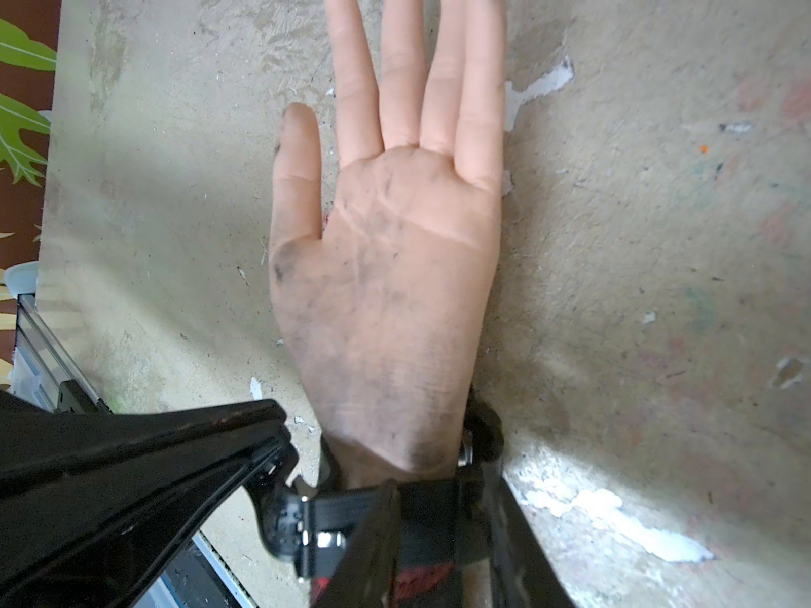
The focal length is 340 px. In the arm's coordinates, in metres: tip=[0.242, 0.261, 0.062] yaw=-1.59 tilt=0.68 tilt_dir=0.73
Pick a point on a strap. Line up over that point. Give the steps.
Strap: pixel (424, 521)
Spot straight below the gripper: (453, 486)
Offset right in the picture ≈ -0.007 m
Offset up in the picture ≈ -0.008 m
Picture right, in the arm's axes = (cos(yaw), sin(yaw)) = (cos(-1.59), sin(-1.59)) = (-0.019, -1.000)
Picture up, in the arm's axes = (-sin(yaw), cos(yaw)) = (1.000, -0.019)
Move = offset right × picture right + offset up × picture up = -0.007 × (-0.019, -1.000) + (-0.008) × (1.000, -0.019) = (-0.008, 0.007) m
New position = tip + move = (0.242, 0.261) + (-0.008, 0.007) = (0.234, 0.268) m
Length of the move = √((-0.008)² + 0.007²) = 0.011 m
Lined up before moving (within 0.02 m)? 0.011 < 0.02, so yes
